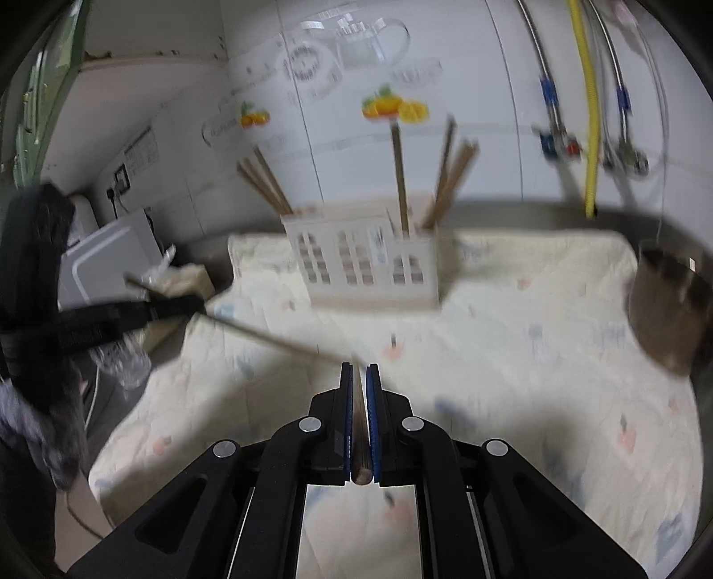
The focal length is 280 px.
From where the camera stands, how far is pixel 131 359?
0.36 meters

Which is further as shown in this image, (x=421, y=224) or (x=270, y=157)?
(x=270, y=157)

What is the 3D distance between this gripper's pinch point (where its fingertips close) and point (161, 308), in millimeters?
129

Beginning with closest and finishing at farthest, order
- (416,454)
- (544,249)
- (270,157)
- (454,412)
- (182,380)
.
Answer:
(416,454) → (454,412) → (182,380) → (544,249) → (270,157)

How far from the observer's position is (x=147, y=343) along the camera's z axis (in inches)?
15.82

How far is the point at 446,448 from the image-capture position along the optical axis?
0.07 meters

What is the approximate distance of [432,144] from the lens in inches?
13.69

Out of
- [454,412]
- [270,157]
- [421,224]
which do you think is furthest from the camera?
[270,157]

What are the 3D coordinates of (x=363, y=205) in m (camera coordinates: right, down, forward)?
(0.011, -0.129, 0.349)

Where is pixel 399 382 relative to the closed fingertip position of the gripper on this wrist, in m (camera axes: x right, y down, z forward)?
(0.042, 0.043, 0.134)

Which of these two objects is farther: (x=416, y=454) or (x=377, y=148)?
(x=377, y=148)

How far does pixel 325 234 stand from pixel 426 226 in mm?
120

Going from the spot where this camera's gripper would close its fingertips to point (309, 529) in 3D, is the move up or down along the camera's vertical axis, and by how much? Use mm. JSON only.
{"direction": "down", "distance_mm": 133}

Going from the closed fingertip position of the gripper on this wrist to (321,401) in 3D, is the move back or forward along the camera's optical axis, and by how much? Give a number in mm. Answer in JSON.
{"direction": "back", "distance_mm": 35}

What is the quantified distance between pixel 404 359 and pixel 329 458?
22.8 cm

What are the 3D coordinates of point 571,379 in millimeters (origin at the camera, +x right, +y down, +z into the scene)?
(214, 76, 202)

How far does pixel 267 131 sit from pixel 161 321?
0.40 meters

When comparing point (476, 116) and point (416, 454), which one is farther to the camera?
point (476, 116)

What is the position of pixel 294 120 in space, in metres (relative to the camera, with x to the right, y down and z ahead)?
(-0.102, -0.303, 0.376)

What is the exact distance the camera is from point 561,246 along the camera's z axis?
0.33 m

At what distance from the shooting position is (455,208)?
371mm

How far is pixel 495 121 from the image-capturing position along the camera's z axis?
0.969ft

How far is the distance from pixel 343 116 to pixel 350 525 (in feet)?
1.63

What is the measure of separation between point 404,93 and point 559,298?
36.8 cm

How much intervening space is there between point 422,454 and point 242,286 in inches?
19.73

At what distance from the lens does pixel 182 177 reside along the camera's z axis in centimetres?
49.3

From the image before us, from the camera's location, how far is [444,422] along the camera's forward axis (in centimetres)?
21.3
